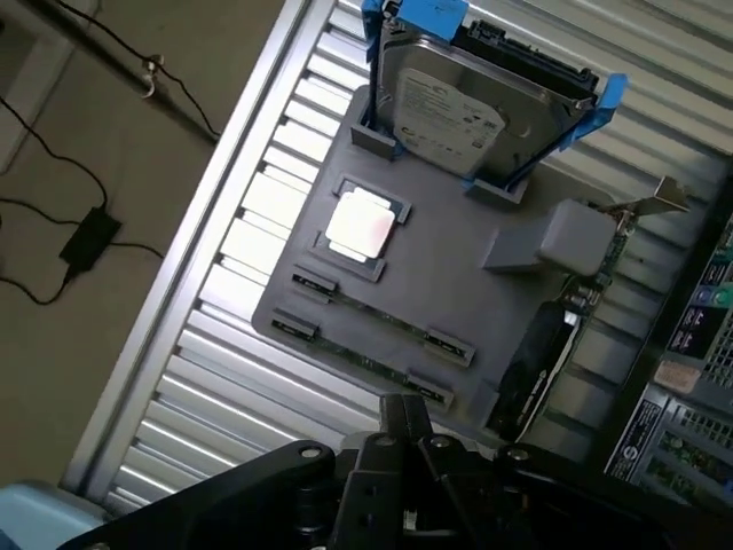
> Depth reading at the surface at column 135, row 434 in centimeters?
35.3
> Pick the nearer of the surface at column 61, row 253 and the surface at column 412, row 356.
surface at column 412, row 356
> Find the difference in distance from the camera, the surface at column 360, row 196 versus the surface at column 470, row 123. Answer in centimeters.
8.4
> What depth does the camera see the surface at column 656, row 457 at in centimeters?
31.2
> Say the depth of the surface at column 700, row 272. Answer in centimeters.
32.6
